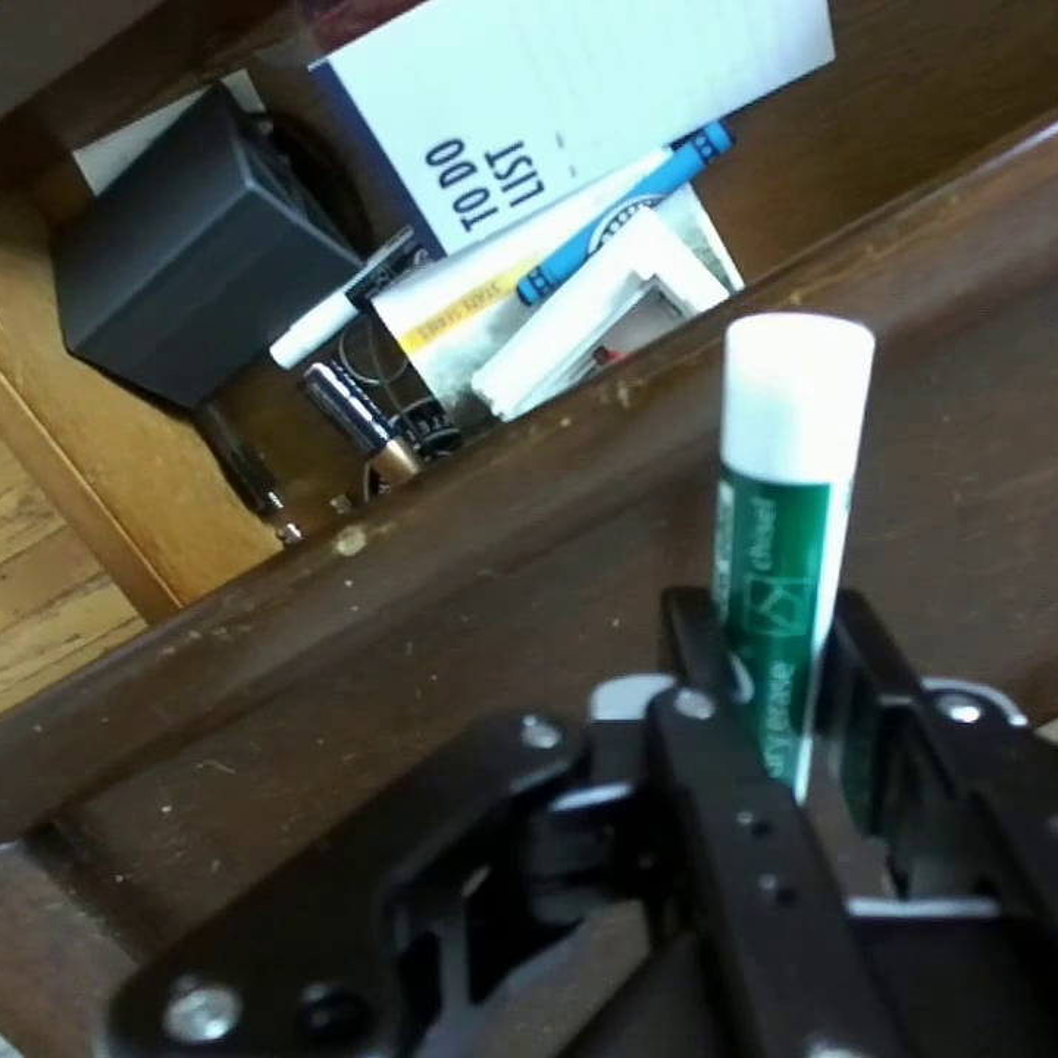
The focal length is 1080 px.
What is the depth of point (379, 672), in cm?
25.7
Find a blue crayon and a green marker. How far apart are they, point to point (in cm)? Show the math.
Blue crayon: pixel (709, 141), depth ~ 29.7 cm
Green marker: pixel (800, 357), depth ~ 13.0 cm
Gap across the image ~ 8.8 cm
Depth gap = 29.7 - 13.0 = 16.7 cm
Straight-line distance = sqrt(gap across the image**2 + depth gap**2) = sqrt(8.8**2 + 16.7**2) = 18.9 cm
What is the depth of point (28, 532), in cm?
102.4
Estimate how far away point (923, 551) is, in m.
0.24
